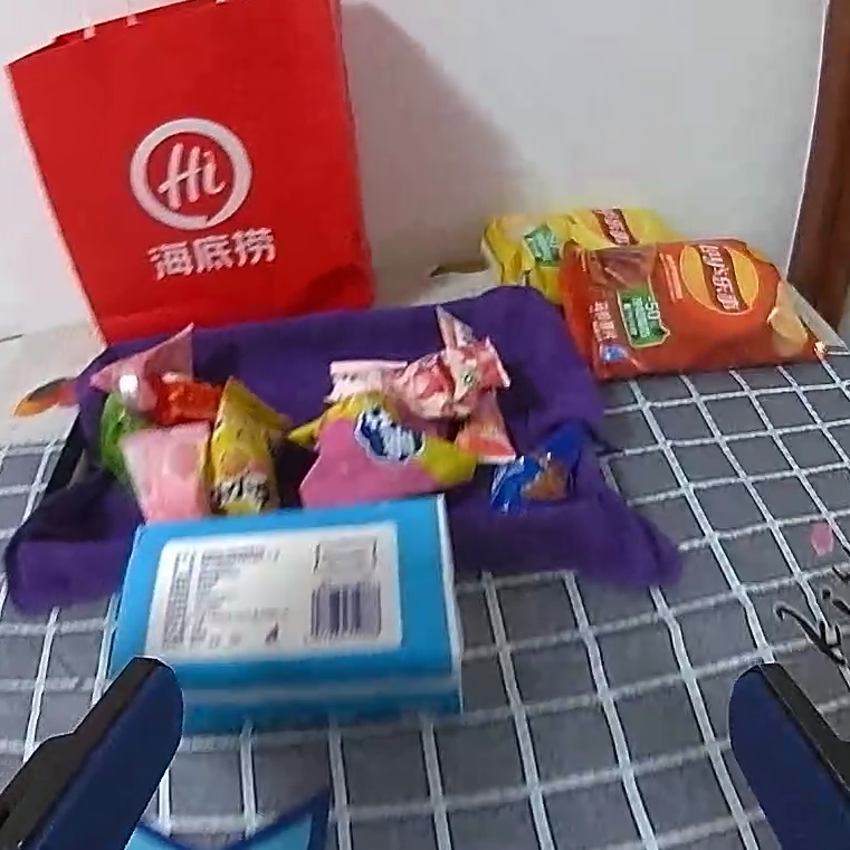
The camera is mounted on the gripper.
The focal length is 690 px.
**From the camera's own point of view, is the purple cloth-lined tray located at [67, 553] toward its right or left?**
left

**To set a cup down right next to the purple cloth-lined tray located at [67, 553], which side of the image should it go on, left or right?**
left

